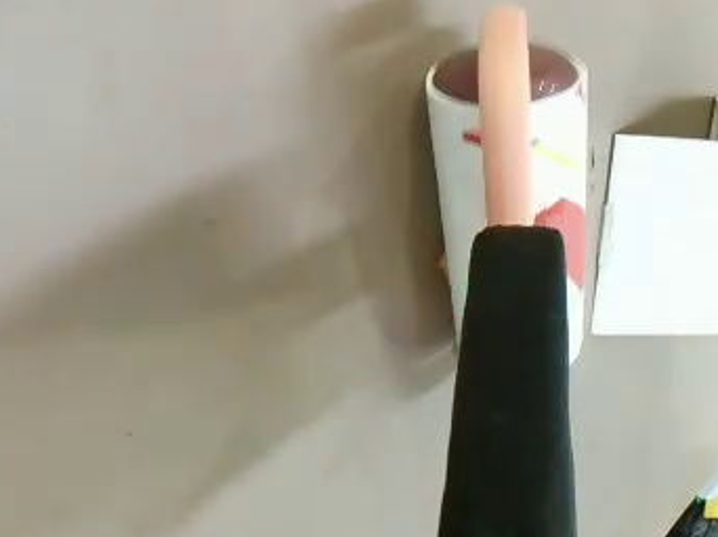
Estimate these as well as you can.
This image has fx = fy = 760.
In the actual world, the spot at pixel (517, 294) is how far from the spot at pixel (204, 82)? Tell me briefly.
I'd say 8.7 centimeters.
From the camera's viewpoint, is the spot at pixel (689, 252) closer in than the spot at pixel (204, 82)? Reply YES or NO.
NO
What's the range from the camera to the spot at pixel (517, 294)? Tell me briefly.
Around 14.0 centimeters.
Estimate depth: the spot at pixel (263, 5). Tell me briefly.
17.6 centimeters or so.
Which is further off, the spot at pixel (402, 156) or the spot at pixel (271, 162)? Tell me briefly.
Looks like the spot at pixel (402, 156).
